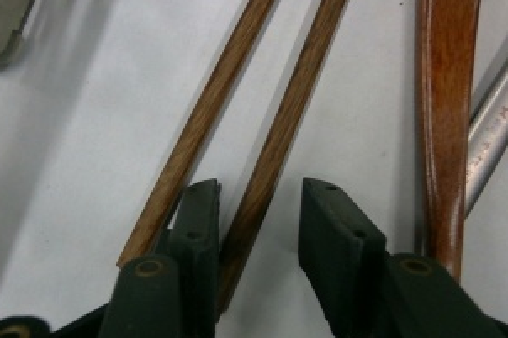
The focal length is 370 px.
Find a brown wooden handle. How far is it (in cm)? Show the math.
Location: (449, 2)
Endpoints: (420, 126), (467, 130)
Apparent size = √((467 − 420)² + (130 − 126)²) = 47 px
Physical size ≈ 1.2 cm
Depth = focal length × physical size ÷ apparent size = 370 × 1.2 ÷ 47 = 9.4 cm
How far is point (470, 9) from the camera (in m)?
0.10
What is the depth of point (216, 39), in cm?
11.0
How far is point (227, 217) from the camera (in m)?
0.11
